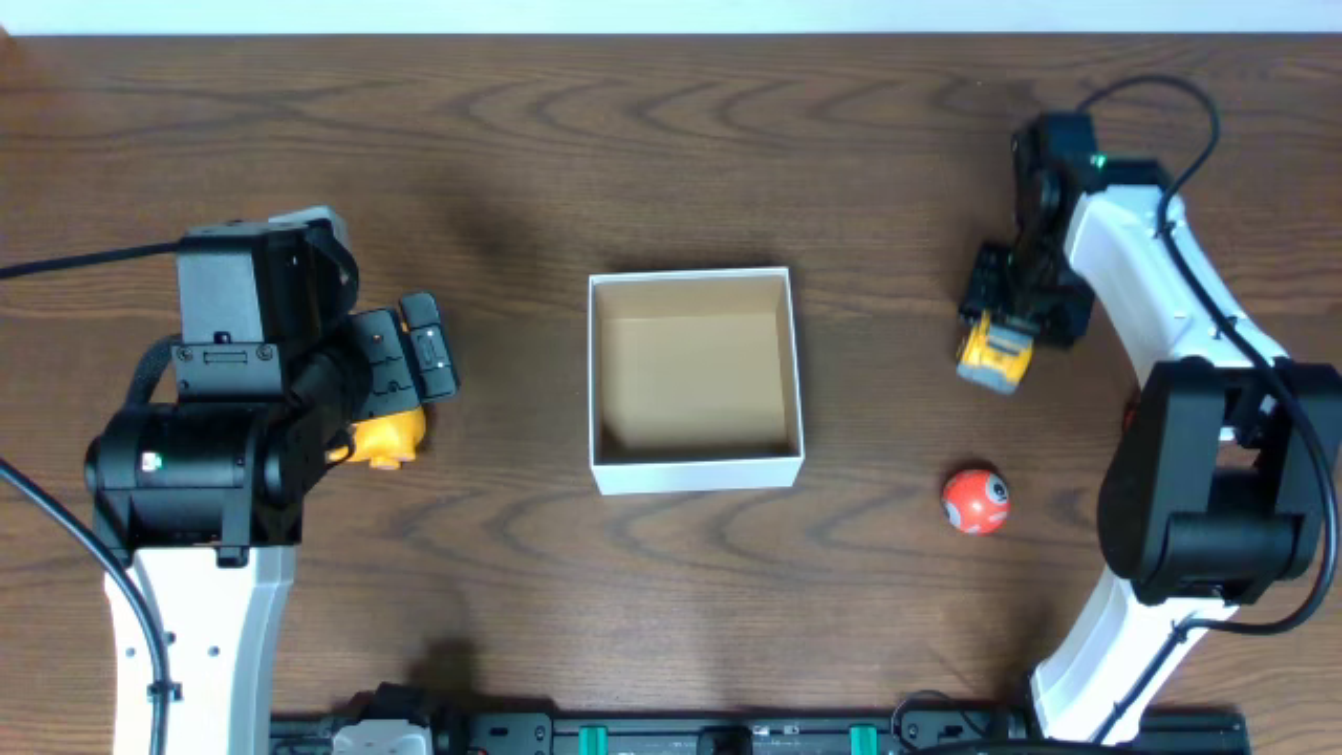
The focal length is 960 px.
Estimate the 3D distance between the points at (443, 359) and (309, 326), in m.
0.13
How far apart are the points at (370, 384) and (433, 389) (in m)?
0.04
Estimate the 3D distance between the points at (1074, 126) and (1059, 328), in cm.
16.9
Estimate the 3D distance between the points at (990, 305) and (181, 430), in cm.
63.6
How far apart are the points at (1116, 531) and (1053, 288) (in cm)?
27.0
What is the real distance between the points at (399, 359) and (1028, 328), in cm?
52.4
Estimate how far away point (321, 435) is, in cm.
46.1
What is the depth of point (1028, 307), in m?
0.79
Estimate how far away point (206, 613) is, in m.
0.39
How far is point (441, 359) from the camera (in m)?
0.60
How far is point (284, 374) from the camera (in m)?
0.45
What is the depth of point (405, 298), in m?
0.59
